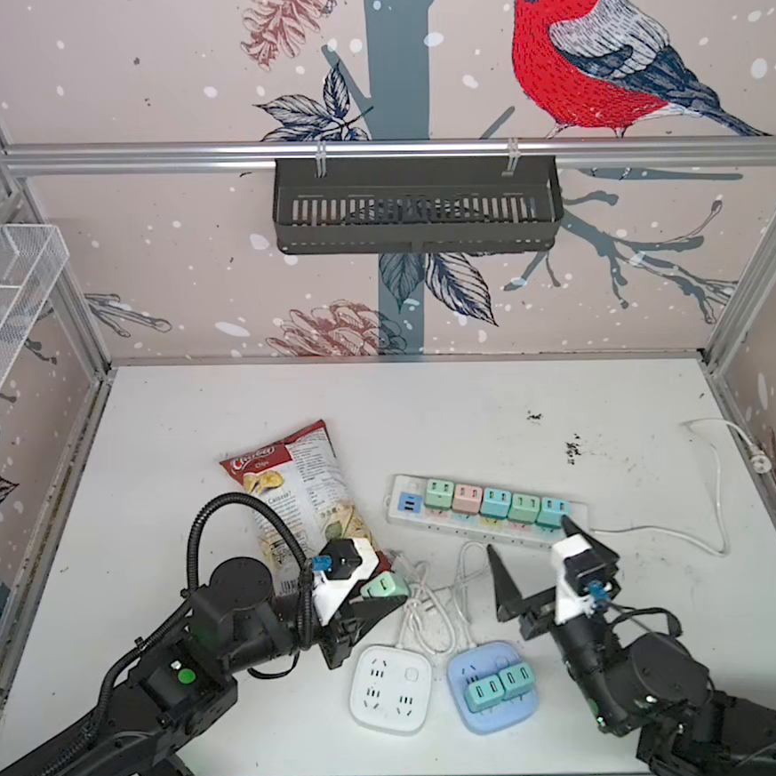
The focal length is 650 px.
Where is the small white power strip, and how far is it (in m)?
(460, 416), 1.133 m
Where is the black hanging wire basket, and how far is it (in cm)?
(324, 205), 95.6 cm
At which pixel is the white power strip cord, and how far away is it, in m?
(763, 463), 1.104 m
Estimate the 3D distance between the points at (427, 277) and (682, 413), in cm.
51.7
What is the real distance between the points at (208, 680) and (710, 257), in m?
1.022
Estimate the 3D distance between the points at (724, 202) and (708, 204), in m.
0.027
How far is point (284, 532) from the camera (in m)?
0.603
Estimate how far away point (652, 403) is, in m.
1.168
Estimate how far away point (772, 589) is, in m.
0.929
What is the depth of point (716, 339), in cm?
122.5
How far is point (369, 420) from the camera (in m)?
1.131
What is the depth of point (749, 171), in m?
0.983
